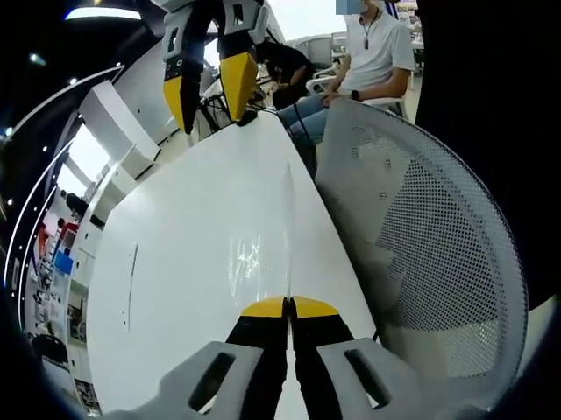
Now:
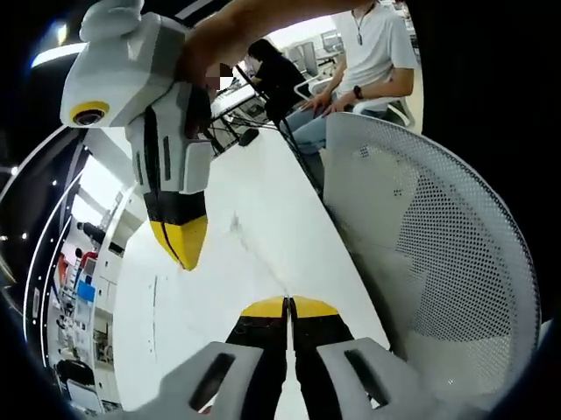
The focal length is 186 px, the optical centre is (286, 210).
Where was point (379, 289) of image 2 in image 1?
[363, 267]
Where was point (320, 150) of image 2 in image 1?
[316, 145]
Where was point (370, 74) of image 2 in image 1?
[371, 76]
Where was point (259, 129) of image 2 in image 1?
[259, 111]
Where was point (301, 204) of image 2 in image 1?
[292, 183]
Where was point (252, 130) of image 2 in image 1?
[250, 112]
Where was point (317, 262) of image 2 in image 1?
[304, 236]
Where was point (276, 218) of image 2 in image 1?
[267, 194]
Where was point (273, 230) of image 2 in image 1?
[262, 205]
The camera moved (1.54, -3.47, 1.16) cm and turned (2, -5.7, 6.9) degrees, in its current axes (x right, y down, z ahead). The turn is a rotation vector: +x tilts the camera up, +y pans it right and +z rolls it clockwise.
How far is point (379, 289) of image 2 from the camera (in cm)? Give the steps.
In image 1: (363, 267)
Lens distortion: too large to triangulate
Depth ~ 22.7 cm
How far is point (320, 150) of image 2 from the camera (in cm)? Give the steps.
In image 1: (316, 145)
Lens distortion: small
Without the rotation = (316, 145) rotated by (-2, 5.7, -6.9) degrees = (327, 147)
Disparity in x = 327 - 320 = 7 px, too small to triangulate
Depth ~ 88.5 cm
